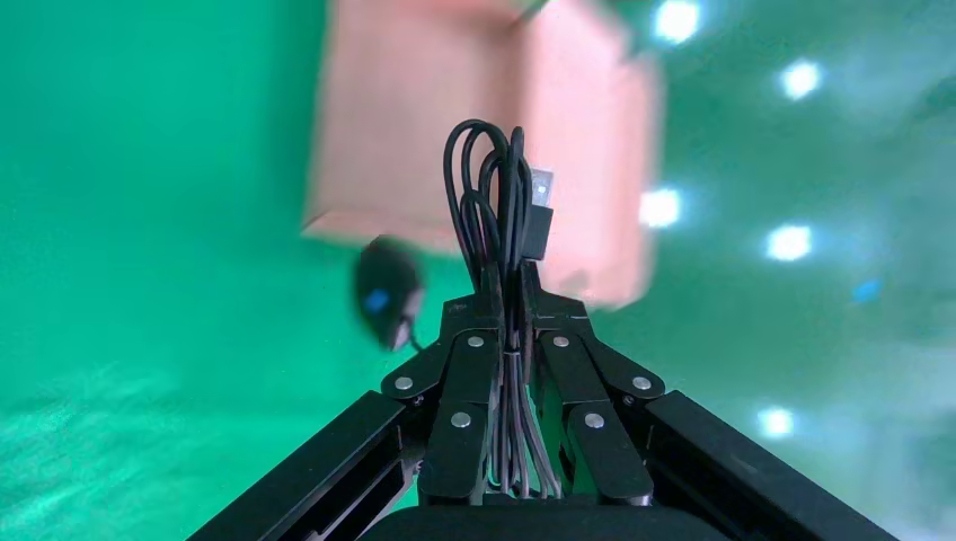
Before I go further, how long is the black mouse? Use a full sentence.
Along its longest axis, the black mouse measures 94 mm.
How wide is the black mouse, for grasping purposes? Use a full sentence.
The black mouse is roughly 56 mm across.
